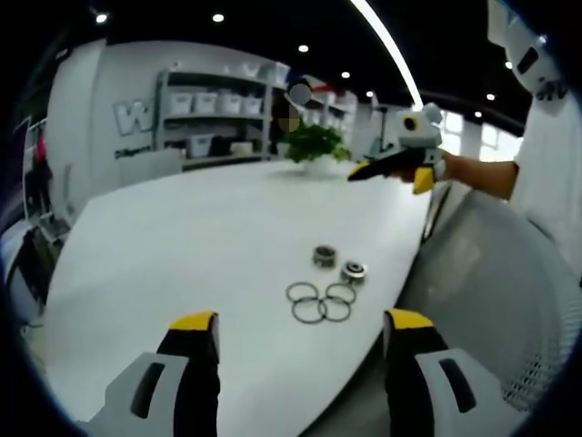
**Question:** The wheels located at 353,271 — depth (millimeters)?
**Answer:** 277 mm.

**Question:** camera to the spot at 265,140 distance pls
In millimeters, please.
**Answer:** 2381 mm.

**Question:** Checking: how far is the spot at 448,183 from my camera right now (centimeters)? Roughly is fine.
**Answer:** 80 cm.

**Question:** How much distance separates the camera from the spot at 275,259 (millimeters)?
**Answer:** 324 mm.

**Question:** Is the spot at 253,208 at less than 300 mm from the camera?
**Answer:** Nope.

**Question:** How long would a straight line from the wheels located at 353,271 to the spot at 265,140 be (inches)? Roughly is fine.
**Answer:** 97 in.

